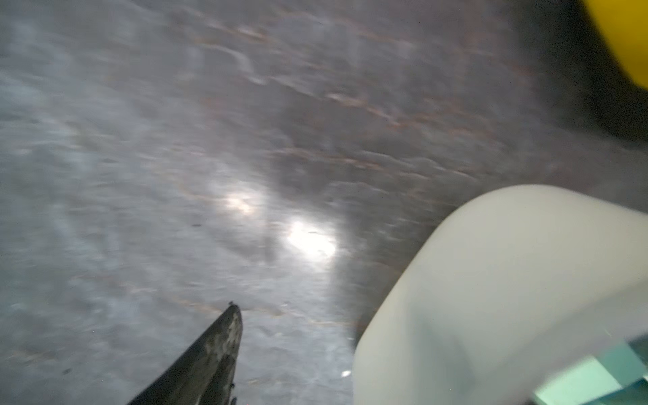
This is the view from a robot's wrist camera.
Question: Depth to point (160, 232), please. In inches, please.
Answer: Approx. 4.1 inches.

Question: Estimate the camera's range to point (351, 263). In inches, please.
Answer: Approx. 4.5 inches.

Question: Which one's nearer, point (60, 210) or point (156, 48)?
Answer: Point (156, 48).

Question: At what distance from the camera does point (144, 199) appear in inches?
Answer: Approx. 3.9 inches.

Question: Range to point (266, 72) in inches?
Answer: Approx. 3.2 inches.

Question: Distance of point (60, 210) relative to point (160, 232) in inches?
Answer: Approx. 1.6 inches.

